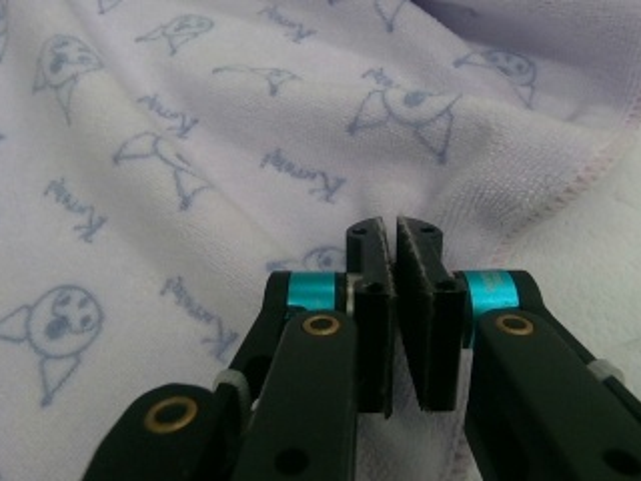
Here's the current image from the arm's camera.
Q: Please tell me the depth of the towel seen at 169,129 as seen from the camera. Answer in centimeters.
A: 14.5 cm
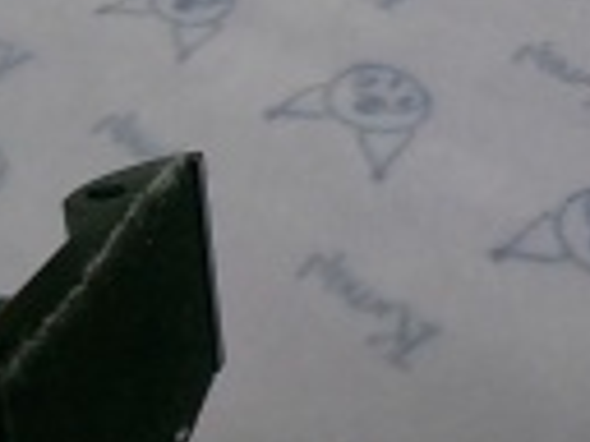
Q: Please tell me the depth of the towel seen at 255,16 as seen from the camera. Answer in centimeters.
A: 21.3 cm
